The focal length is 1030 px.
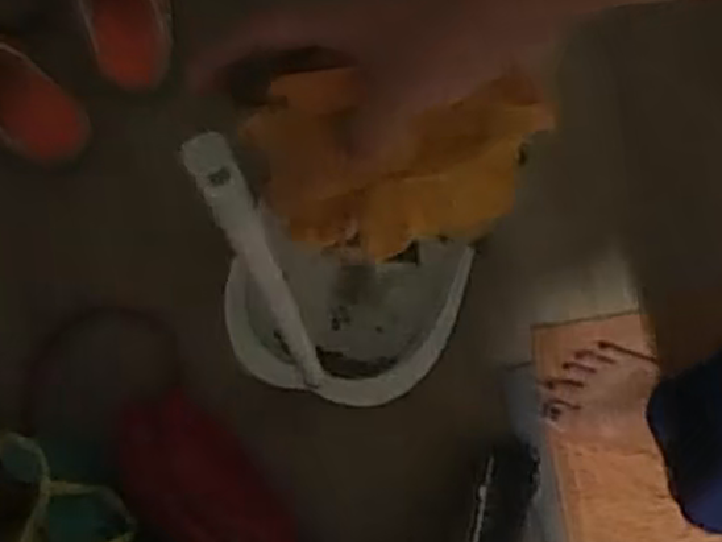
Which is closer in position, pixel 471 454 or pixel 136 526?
pixel 136 526

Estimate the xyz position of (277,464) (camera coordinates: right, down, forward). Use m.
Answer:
(-0.088, 0.205, 1.086)

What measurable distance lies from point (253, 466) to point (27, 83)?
0.517m

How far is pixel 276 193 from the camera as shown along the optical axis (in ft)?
1.428

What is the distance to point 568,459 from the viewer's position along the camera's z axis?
1.124 metres

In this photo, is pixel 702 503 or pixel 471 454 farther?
pixel 471 454

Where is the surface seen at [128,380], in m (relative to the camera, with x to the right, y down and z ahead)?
(-0.239, 0.113, 1.062)

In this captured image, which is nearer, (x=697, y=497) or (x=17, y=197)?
(x=697, y=497)

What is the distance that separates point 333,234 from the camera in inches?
18.24

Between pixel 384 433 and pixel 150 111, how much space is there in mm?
475

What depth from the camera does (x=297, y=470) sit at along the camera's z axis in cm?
109.2

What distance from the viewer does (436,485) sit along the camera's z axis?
1.134 metres

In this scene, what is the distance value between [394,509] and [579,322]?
0.975 ft

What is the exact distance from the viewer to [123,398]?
1046 millimetres

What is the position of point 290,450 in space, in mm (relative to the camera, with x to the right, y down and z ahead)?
(-75, 192, 1101)

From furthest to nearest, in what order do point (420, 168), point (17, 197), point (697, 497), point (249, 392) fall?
point (17, 197) → point (249, 392) → point (697, 497) → point (420, 168)

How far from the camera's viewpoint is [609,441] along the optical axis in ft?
3.633

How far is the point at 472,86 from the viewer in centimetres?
40.6

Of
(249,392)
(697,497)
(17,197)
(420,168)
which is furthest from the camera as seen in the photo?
(17,197)

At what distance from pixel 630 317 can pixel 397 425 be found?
293mm

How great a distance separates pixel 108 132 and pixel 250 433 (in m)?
0.413

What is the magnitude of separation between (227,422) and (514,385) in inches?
13.02

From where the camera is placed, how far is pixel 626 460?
1117 millimetres
